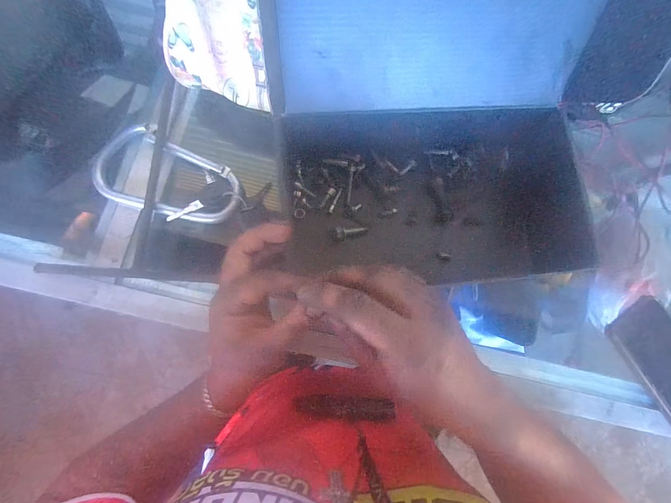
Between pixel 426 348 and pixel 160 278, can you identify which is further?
pixel 160 278

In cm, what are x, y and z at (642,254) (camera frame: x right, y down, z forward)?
(49.1, 0.5, 49.2)

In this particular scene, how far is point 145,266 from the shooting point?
325 millimetres

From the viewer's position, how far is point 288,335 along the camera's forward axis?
0.23 m

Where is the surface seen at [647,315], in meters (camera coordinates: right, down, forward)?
(0.376, 0.077, 0.370)

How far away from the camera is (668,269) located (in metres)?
0.43

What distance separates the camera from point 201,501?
22.3 cm

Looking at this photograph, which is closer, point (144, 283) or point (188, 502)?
point (188, 502)

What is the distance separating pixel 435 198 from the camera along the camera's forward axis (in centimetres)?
35.7

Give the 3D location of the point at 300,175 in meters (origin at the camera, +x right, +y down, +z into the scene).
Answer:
(-0.039, -0.085, 0.340)

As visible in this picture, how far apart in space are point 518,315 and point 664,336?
0.558 feet

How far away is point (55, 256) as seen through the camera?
316mm

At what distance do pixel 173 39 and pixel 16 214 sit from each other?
246 millimetres

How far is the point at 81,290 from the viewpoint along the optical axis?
0.31m

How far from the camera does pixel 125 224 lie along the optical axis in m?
0.33

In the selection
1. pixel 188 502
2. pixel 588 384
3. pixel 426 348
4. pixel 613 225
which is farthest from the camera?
pixel 613 225

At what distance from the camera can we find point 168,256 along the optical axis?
33.0 centimetres

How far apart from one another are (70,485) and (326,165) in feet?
1.30

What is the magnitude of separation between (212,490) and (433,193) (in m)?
0.35

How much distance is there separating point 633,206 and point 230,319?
0.63 metres

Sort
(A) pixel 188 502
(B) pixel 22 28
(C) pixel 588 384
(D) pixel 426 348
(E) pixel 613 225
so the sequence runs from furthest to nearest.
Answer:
(E) pixel 613 225 > (C) pixel 588 384 > (B) pixel 22 28 > (A) pixel 188 502 > (D) pixel 426 348

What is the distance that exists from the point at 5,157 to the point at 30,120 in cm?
4.4

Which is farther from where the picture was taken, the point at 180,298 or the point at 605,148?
the point at 605,148
